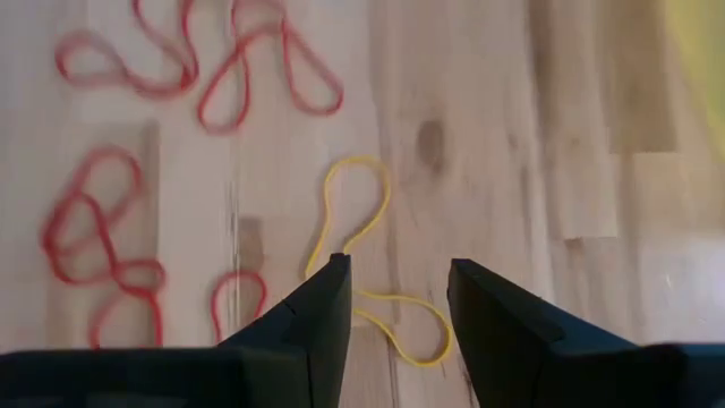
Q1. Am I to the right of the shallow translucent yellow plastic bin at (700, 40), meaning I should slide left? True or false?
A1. False.

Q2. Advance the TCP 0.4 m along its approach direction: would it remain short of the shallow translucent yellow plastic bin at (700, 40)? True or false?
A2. False.

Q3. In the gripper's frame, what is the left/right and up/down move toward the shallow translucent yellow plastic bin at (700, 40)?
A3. Right: 0.195 m, up: 0.072 m.

